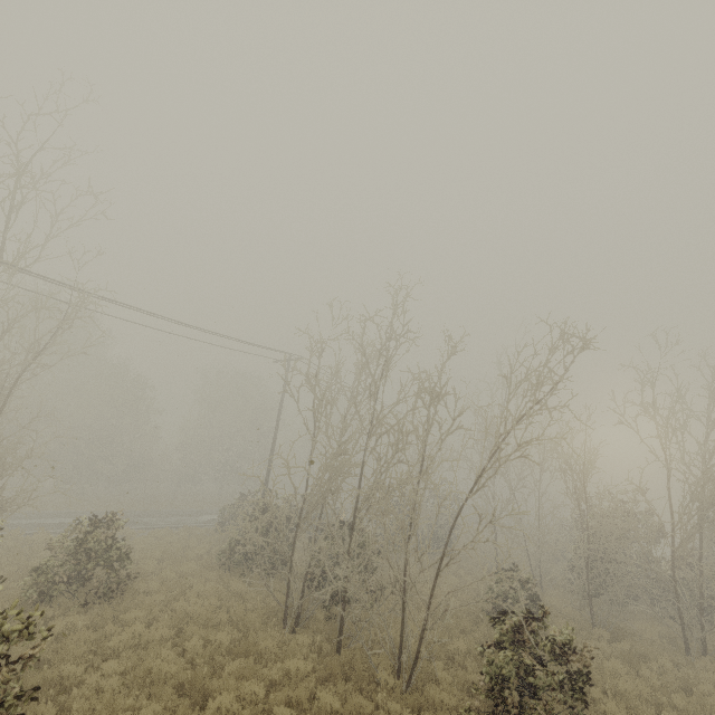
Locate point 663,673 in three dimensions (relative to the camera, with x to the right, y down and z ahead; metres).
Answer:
(9.58, 9.89, 11.20)

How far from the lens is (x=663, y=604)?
18.6 meters

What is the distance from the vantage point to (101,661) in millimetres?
8664

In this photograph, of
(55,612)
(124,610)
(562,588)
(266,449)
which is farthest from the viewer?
(266,449)

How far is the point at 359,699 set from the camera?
7.73m

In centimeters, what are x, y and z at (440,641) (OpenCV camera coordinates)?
(179, 612, 769)

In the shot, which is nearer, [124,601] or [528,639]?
[528,639]

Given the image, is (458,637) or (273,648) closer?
(273,648)

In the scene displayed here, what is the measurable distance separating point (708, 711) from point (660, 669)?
2.56m

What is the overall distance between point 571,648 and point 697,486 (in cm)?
958

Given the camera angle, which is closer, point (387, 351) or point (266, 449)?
point (387, 351)

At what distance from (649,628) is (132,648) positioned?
1841 cm

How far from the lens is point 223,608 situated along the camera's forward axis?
12.1m

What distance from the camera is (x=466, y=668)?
1043 centimetres

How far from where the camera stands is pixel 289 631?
37.9 ft

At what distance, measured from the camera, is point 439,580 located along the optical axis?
18.2 m

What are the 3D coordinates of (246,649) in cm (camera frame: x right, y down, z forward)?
(-305, 802, 981)

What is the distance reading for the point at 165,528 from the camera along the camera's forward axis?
73.7ft

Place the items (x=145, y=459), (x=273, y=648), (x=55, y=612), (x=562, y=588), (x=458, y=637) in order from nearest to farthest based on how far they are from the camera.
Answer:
1. (x=273, y=648)
2. (x=55, y=612)
3. (x=458, y=637)
4. (x=562, y=588)
5. (x=145, y=459)

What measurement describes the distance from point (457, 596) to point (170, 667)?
13.3 metres

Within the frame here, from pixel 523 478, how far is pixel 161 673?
20.7m

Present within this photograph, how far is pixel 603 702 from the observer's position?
9.25 metres

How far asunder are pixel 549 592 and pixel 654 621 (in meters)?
4.26
